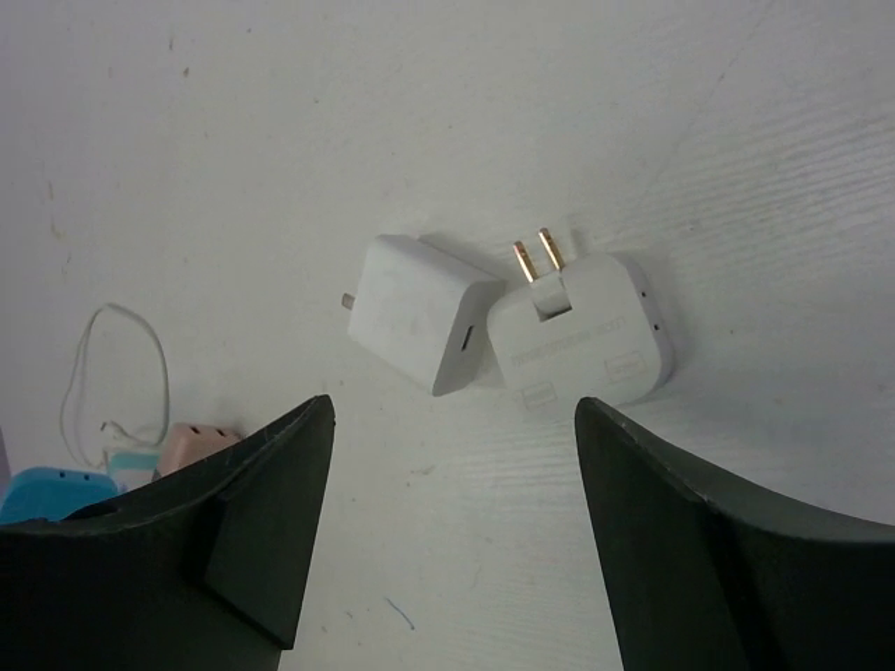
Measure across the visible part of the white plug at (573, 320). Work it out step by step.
Real span ≈ 6.5 cm
Endpoints: (494, 348), (651, 293)
Apparent span = √((651 - 494)² + (348 - 293)²) = 166 px
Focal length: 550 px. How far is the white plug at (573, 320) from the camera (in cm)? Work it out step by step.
Distance = focal length × real span / apparent span = 550 × 6.5 / 166 = 21.5 cm
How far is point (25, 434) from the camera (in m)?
0.64
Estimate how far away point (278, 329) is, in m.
0.34
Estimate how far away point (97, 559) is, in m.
0.05
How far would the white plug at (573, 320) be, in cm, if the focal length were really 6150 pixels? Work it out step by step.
Distance = focal length × real span / apparent span = 6150 × 6.5 / 166 = 240.8 cm
